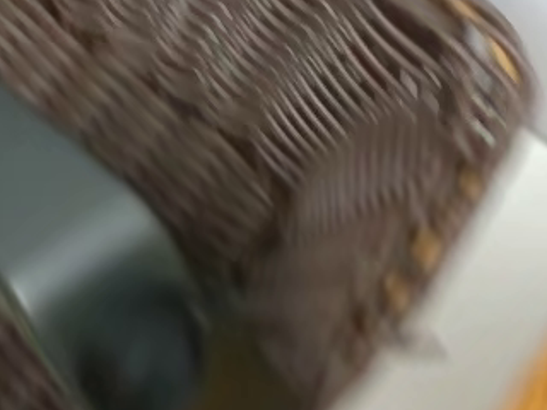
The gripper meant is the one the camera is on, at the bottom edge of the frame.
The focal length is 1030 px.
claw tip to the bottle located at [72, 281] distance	9.9 cm
